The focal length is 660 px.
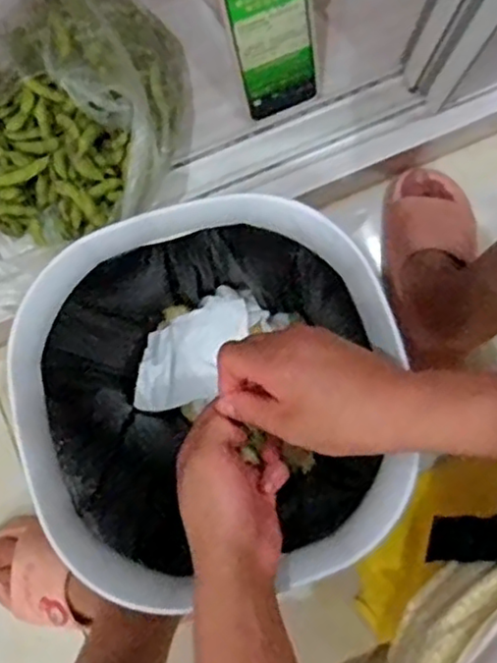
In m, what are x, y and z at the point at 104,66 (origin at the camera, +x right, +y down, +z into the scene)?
(-0.133, -0.244, 0.590)

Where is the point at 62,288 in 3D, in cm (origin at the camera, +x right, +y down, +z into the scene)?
(-13.5, -3.2, 47.8)

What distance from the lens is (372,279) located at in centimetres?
46.9

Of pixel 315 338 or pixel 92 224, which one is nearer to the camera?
pixel 315 338

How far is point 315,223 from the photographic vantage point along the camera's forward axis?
0.471 meters

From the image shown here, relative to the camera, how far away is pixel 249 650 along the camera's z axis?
1.227 feet

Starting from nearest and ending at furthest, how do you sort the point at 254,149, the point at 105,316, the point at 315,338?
1. the point at 315,338
2. the point at 105,316
3. the point at 254,149

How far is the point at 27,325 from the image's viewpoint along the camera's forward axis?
0.466 m

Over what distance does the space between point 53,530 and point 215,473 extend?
0.134m

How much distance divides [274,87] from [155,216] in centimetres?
22.2

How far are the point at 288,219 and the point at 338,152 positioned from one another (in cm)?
21.1

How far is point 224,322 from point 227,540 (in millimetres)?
249

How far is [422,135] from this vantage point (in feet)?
2.131

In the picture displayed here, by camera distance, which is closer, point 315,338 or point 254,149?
point 315,338

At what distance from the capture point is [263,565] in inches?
16.05

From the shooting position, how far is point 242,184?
0.652 m

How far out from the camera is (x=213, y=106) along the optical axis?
0.658 metres

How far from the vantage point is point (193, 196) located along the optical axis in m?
0.650

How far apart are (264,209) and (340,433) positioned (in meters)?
0.178

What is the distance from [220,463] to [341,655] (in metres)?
0.450

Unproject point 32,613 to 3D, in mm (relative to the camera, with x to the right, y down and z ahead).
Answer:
(-223, 288, 707)

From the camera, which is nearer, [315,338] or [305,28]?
[315,338]

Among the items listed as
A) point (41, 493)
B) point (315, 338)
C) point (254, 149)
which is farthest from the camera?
point (254, 149)
